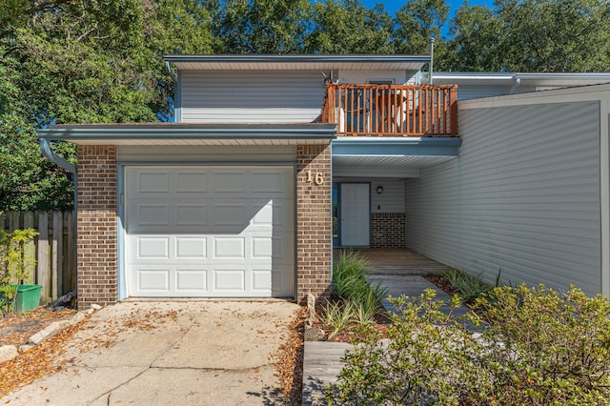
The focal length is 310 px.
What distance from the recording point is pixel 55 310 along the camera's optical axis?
513 cm

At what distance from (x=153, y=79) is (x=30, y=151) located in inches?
272

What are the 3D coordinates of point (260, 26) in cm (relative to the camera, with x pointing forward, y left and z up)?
(1775, 254, 1013)

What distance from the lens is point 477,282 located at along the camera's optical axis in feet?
18.8

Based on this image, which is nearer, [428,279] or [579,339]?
[579,339]

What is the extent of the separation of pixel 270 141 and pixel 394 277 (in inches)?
168

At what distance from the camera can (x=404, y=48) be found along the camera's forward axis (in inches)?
778

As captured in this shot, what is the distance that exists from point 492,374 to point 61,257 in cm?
677

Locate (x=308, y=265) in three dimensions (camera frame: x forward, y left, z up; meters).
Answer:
(5.12, -0.06, -1.03)

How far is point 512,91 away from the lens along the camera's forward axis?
408 inches

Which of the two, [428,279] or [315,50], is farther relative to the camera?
[315,50]

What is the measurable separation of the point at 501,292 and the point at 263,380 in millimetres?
2483

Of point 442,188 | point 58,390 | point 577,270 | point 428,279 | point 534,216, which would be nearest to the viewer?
point 58,390

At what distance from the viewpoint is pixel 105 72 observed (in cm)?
928

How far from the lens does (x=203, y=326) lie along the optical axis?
4.39 m

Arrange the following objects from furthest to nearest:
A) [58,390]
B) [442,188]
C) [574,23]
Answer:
[574,23] > [442,188] > [58,390]

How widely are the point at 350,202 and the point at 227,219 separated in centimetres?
681

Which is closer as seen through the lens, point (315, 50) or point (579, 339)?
point (579, 339)

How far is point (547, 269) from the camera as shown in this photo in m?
4.91

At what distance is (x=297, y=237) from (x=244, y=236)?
97cm

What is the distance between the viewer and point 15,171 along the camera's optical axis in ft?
25.2

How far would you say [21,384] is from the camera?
313cm

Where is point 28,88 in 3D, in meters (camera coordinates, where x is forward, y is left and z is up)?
(8.42, 7.52, 3.12)
